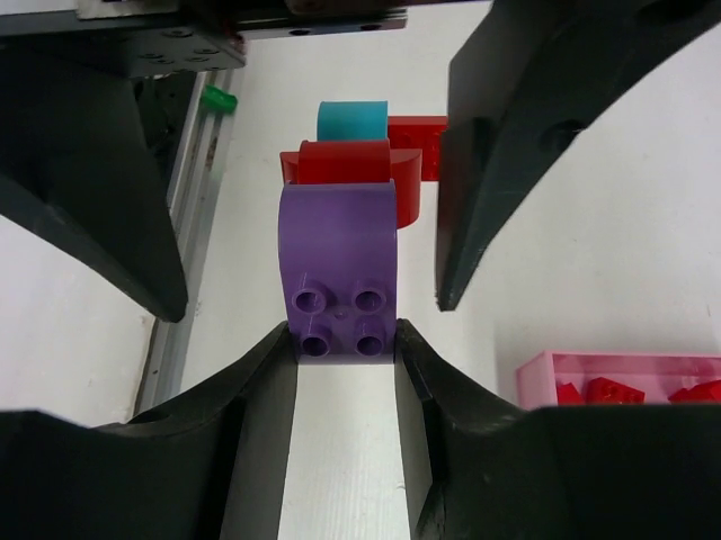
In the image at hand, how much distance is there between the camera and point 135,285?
5.09 inches

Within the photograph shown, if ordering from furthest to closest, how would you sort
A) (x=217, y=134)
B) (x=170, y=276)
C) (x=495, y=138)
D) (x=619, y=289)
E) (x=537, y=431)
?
(x=217, y=134), (x=619, y=289), (x=170, y=276), (x=495, y=138), (x=537, y=431)

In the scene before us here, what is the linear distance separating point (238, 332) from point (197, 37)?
29.8 centimetres

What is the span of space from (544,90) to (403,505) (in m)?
0.31

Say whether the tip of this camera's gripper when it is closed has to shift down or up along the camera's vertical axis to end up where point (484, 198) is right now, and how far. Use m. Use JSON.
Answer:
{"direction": "up", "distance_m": 0.036}

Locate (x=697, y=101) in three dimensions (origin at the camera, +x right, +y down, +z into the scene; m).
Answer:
(0.324, -0.166, 0.426)

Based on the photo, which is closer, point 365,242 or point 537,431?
point 537,431

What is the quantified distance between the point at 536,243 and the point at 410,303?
122 mm

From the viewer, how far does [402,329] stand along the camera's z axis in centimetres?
13.2

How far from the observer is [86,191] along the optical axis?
0.11m

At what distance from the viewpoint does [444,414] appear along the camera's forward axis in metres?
0.07

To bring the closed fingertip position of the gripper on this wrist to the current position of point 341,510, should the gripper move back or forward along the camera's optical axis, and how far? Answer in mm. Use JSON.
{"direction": "forward", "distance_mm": 168}

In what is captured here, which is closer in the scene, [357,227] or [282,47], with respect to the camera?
[357,227]

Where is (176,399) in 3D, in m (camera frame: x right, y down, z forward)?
(-0.036, 0.025, 0.086)

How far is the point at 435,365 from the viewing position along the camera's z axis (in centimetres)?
10.1

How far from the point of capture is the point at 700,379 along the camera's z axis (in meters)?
0.33

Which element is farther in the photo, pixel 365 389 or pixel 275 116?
pixel 275 116

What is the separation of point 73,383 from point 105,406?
0.120 feet

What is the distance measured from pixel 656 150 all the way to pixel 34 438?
0.50 meters

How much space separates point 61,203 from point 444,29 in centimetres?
48.0

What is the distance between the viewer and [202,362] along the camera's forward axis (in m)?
0.36

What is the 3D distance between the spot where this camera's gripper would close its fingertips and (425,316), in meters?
0.22

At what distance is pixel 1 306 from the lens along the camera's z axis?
0.39m

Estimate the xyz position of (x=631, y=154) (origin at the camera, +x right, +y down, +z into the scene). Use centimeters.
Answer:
(24.9, -11.0, 40.9)

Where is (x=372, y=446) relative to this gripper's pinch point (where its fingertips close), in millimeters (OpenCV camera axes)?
(12, 110, 183)

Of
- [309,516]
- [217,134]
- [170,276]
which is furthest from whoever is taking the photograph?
[217,134]

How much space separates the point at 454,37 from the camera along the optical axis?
47.4 cm
